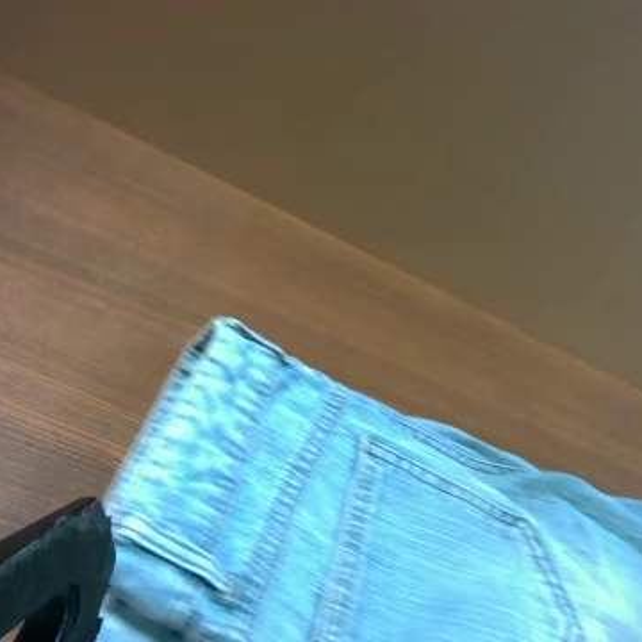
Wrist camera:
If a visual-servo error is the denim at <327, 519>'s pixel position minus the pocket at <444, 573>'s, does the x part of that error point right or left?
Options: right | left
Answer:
left
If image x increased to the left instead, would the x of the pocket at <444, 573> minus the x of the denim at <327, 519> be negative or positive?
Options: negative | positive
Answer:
negative
